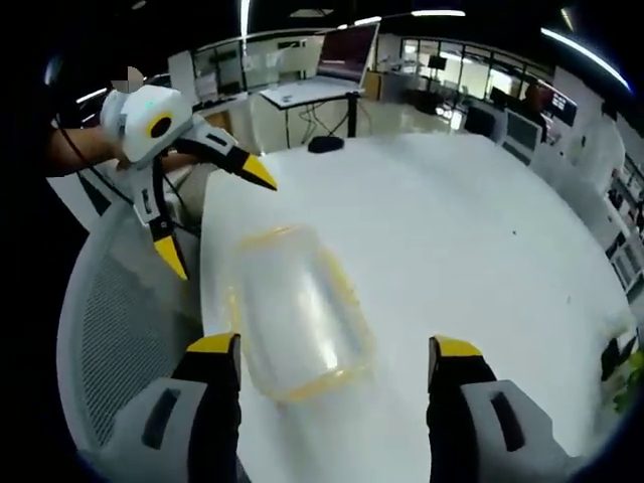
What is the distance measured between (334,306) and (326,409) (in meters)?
0.126

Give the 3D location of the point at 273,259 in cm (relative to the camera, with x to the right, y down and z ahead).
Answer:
(-8.4, 2.1, 30.5)

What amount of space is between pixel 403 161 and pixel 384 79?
15.048 feet

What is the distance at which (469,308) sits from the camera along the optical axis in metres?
0.240

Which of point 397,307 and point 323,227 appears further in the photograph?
point 323,227

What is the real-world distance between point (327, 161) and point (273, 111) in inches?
97.51

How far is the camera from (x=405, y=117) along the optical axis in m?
3.123

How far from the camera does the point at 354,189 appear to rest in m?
0.411

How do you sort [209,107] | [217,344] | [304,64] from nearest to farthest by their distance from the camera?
[217,344] < [209,107] < [304,64]

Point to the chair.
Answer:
(121, 302)

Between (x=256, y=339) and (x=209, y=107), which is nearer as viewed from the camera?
(x=256, y=339)

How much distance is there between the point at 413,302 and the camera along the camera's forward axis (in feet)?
0.836

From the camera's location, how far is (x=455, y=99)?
3.243 metres

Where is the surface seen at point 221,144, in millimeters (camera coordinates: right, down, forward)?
(-119, -110, 192)

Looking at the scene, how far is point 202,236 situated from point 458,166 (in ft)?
2.139

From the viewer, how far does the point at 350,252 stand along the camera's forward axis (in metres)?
0.310

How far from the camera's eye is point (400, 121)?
292.8cm

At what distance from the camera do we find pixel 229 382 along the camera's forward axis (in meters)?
0.067
